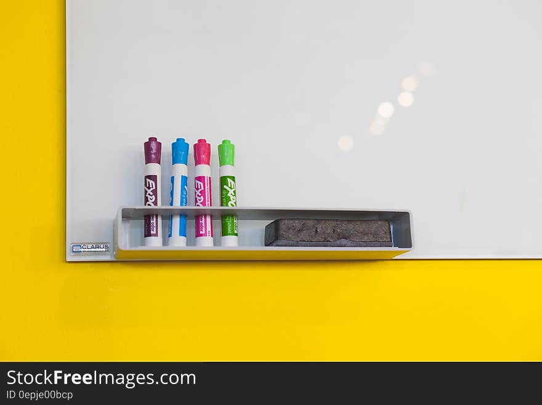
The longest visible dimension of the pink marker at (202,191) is 5 inches.
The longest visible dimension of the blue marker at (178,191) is 5 inches.
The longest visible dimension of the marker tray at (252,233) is 13 inches.
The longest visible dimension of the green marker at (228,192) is 5 inches.
